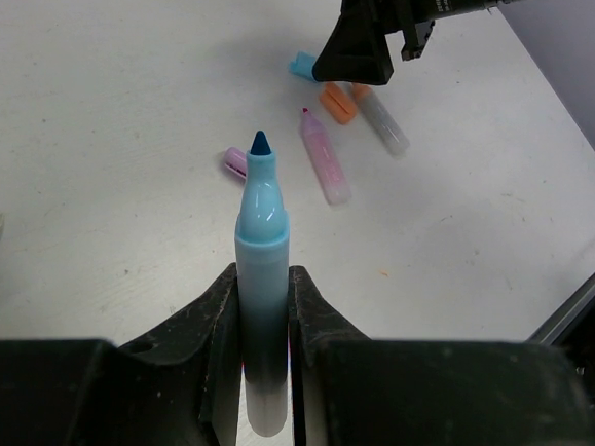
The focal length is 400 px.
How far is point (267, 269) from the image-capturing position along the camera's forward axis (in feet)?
0.342

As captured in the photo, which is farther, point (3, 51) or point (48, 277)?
point (3, 51)

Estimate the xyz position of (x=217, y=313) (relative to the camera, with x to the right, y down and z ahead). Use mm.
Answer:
(-19, 22, 96)

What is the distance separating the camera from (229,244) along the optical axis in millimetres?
340

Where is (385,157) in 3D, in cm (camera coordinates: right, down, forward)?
(9.6, -7.1, 44.3)

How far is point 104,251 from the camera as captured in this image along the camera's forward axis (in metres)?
0.298

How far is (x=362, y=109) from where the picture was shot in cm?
44.7

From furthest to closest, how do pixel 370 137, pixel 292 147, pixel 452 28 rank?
1. pixel 452 28
2. pixel 370 137
3. pixel 292 147

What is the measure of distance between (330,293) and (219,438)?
0.287 meters

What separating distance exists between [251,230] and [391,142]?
0.373 m

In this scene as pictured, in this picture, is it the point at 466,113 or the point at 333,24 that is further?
the point at 466,113

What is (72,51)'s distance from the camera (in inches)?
13.31

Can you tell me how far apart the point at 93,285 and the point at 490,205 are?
433mm

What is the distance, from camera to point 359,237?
15.54 inches

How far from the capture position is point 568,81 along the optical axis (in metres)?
0.658

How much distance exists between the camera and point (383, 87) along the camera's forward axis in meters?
0.479

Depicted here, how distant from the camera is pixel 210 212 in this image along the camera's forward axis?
0.342m

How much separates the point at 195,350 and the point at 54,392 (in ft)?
0.128

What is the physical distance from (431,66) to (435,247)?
24.9 centimetres

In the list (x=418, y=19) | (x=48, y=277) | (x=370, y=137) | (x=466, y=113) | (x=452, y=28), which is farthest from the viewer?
(x=452, y=28)

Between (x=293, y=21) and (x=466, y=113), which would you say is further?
(x=466, y=113)

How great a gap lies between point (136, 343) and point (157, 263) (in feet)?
0.812

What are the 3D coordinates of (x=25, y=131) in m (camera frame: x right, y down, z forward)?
(-0.210, -0.071, 0.302)
